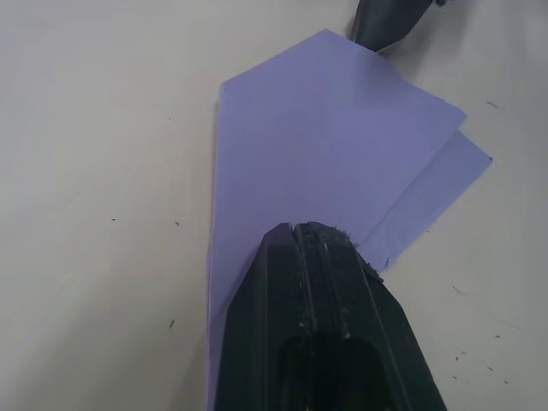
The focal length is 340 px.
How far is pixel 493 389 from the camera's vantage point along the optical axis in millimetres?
98

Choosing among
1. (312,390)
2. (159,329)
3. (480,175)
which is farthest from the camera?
(480,175)

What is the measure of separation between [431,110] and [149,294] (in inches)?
5.03

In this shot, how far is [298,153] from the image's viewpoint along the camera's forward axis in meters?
0.113

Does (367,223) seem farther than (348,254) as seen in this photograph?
Yes

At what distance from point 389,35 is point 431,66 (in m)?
0.038

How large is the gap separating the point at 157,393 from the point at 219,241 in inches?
1.63

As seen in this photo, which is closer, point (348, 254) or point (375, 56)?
point (348, 254)

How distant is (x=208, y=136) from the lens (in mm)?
122

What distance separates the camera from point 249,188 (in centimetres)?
10.3

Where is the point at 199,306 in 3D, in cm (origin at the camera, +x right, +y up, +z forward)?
(-2.0, -2.8, 9.2)

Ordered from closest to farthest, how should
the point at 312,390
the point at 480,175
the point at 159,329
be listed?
1. the point at 312,390
2. the point at 159,329
3. the point at 480,175

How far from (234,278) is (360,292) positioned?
1.42 inches

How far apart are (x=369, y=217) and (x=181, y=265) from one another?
0.059 m

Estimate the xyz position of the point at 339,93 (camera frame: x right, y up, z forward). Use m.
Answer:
(0.026, 0.044, 0.132)

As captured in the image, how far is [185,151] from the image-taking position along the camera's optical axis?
4.73 inches

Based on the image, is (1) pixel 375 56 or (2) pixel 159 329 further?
(1) pixel 375 56

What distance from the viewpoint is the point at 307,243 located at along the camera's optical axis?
0.239 feet

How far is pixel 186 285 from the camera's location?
95 mm

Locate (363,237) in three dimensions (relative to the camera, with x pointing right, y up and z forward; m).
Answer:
(0.028, -0.010, 0.104)

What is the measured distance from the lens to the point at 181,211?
4.21 inches

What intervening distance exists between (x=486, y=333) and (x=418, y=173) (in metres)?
0.056

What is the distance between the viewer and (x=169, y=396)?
0.084 m
